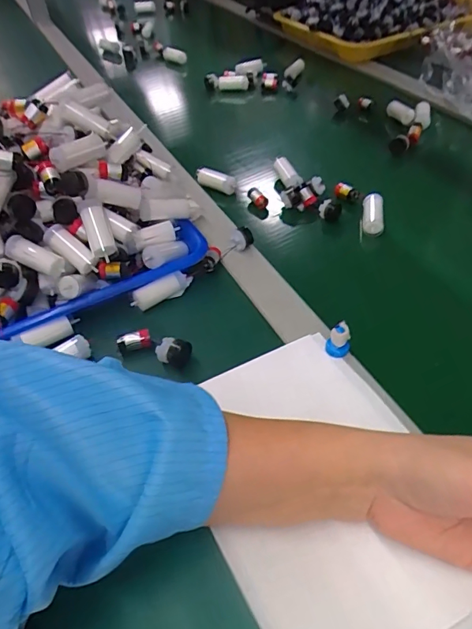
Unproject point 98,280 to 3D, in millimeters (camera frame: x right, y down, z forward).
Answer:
(-124, -31, 414)

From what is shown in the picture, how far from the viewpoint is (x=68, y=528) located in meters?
0.225

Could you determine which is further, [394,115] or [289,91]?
[289,91]

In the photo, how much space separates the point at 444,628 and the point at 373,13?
0.947 meters

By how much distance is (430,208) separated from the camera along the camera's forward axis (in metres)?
0.776

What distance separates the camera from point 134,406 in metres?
0.251

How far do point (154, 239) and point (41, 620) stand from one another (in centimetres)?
30.4

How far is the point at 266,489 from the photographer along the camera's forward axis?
257 millimetres

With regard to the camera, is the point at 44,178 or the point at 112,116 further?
the point at 112,116

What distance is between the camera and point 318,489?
0.257 m

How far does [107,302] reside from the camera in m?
0.409

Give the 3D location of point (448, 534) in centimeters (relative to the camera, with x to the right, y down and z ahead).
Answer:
(11.5, 12.0, 25.0)

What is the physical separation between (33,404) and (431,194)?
721mm

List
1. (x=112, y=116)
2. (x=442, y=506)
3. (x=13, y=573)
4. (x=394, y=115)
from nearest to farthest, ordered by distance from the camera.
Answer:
(x=13, y=573) → (x=442, y=506) → (x=112, y=116) → (x=394, y=115)

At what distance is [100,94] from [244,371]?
0.325m

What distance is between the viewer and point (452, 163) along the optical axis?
0.732 metres

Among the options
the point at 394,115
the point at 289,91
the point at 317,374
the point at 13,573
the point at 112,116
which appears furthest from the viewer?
the point at 289,91

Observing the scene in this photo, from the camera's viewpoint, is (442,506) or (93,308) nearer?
(442,506)

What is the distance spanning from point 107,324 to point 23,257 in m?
0.089

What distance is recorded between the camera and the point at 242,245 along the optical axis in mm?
465

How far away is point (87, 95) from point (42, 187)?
0.402ft

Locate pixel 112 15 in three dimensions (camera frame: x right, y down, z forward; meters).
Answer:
(-0.301, -0.731, 1.121)

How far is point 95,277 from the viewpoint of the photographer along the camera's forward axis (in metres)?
0.412
